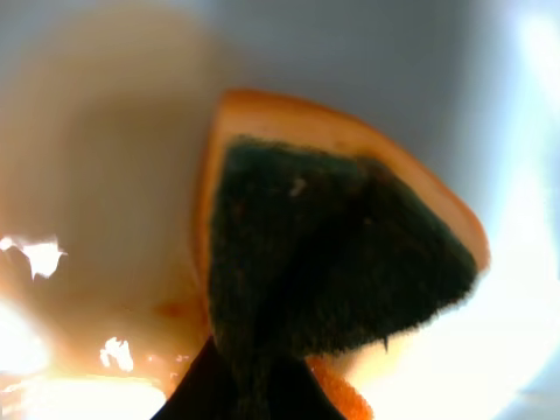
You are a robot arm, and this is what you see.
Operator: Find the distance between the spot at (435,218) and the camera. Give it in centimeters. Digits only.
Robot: 10.7
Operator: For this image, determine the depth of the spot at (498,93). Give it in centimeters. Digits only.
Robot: 10.0
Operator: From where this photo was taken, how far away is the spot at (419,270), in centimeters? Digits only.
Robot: 10.6
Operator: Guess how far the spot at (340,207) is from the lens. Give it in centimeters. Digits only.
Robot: 9.7
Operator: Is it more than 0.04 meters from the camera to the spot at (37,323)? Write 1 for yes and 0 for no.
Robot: 1
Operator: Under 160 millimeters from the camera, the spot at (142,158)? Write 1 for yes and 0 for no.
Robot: 1
